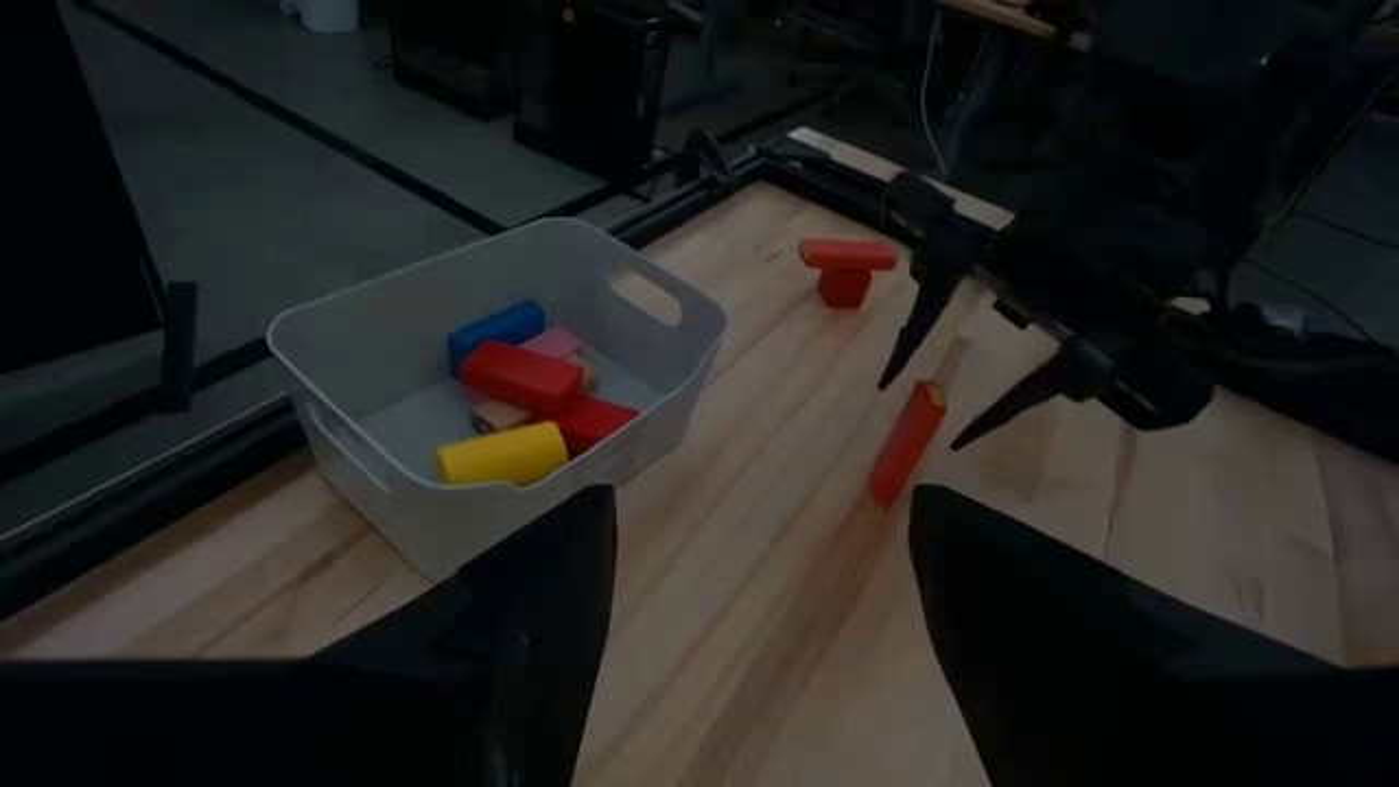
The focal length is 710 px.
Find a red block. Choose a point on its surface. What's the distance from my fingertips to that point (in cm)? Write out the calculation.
Where the fingertips would meet: at (770, 524), depth: about 11.0 cm
Red block: at (516, 374), depth: about 38.8 cm
Ahead = object depth - fingertip depth = 38.8 - 11.0 = 27.8 cm
Right of the fingertips: about -11.3 cm
Down from the fingertips: about -3.3 cm
Total distance = sqrt(ahead^2 + right^2 + down^2) = sqrt(27.8^2 + (-11.3)^2 + (-3.3)^2) = 30.2 cm
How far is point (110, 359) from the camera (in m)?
1.461
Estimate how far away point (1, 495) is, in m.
1.204
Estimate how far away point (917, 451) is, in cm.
39.3
